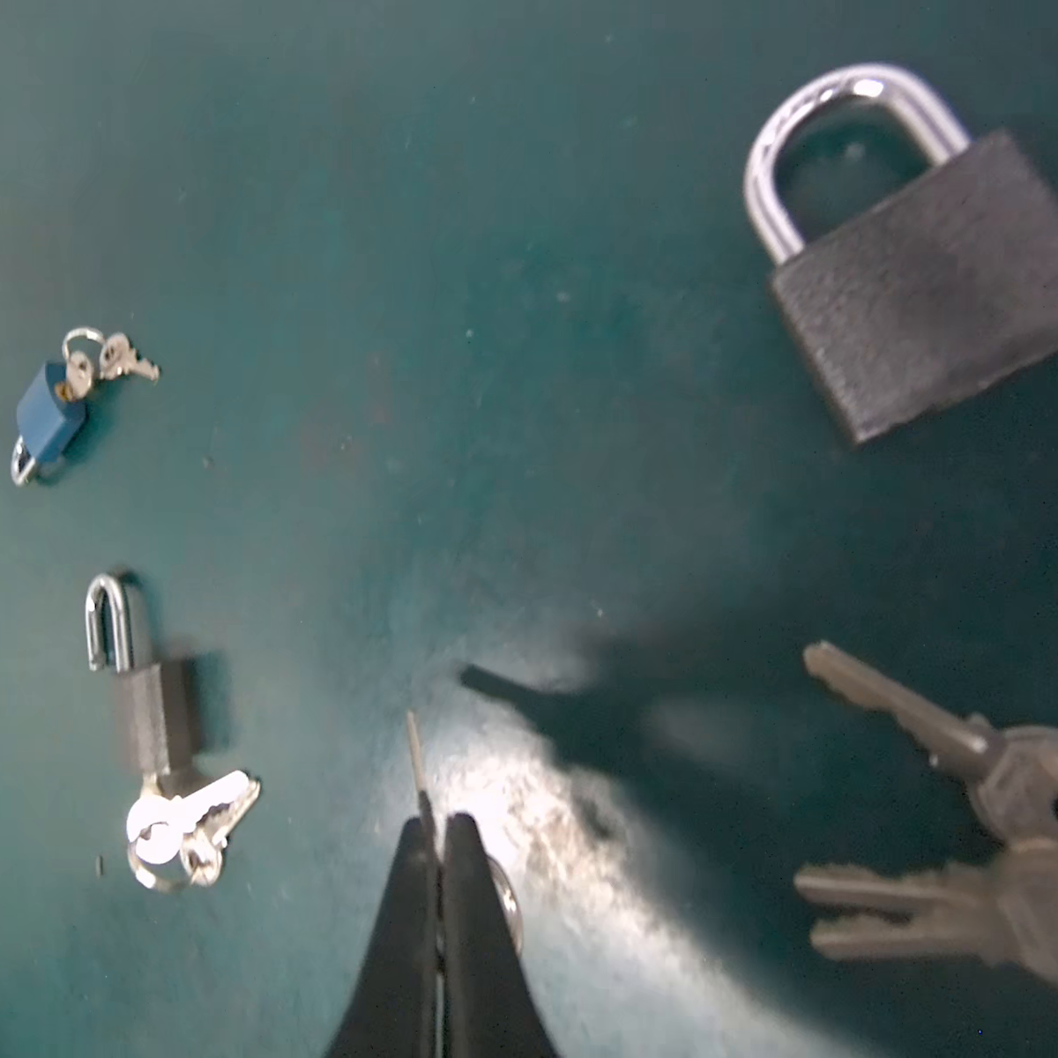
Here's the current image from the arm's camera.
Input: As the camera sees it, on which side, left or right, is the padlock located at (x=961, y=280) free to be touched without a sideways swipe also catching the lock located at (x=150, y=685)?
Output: right
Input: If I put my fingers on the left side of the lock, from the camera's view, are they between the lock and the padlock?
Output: no
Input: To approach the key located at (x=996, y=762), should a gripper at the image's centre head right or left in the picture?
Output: right
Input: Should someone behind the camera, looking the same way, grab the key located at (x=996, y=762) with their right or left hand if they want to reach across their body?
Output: left
